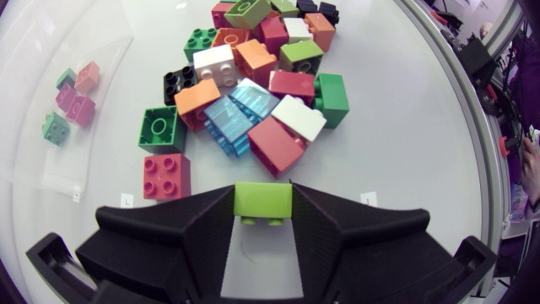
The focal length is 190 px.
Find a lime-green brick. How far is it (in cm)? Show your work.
Location: (262, 203)
Edges: (262, 218), (263, 182)
Size in pixels = sqrt((263 - 262)^2 + (218 - 182)^2) = 36 px
Real size: about 2.0 cm
Depth = focal length * real size / size in pixels = 190 * 2.0 / 36 = 10.6 cm
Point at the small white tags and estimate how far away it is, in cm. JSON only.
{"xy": [126, 200], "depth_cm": 12.8}
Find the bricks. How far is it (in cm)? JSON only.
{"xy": [252, 76], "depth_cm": 14.2}
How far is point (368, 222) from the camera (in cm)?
3.8
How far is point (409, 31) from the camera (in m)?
0.22
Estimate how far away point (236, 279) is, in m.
0.11
